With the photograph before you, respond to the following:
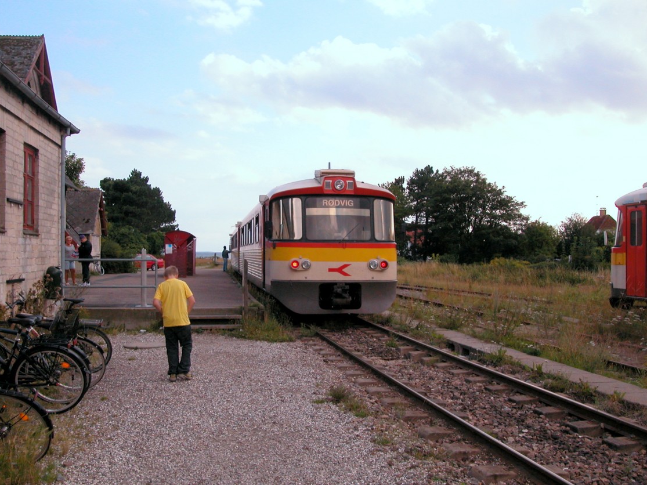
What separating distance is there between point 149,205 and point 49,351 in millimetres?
71512

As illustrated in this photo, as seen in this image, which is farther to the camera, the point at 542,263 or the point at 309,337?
the point at 542,263

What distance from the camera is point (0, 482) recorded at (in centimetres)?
428

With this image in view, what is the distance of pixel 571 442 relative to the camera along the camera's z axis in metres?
5.65

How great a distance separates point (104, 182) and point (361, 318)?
63761 millimetres

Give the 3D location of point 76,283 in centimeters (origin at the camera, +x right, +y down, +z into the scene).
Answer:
(-695, 115, 1747)

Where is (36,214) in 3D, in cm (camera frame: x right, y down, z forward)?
(-597, -57, 1292)

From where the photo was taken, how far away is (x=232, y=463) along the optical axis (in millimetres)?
5052

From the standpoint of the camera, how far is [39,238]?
12960 millimetres

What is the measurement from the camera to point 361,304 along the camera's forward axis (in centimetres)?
1257

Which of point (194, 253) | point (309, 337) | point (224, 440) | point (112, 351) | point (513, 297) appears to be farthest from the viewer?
point (194, 253)

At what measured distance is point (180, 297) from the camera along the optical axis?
8.11 m

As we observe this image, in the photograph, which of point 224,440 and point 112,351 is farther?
point 112,351

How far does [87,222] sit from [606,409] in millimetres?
38109

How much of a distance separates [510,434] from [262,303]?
32.5 feet

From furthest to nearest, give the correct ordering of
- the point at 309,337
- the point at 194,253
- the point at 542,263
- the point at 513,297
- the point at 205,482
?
the point at 542,263, the point at 194,253, the point at 513,297, the point at 309,337, the point at 205,482

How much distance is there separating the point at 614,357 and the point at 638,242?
16.0 ft

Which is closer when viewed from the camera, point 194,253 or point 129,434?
point 129,434

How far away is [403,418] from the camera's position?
20.7 feet

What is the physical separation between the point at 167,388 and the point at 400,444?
10.8 ft

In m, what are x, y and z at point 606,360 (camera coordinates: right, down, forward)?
(4.09, 1.71, 9.03)

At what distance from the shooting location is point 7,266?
11.0m

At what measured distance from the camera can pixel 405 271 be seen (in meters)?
32.4
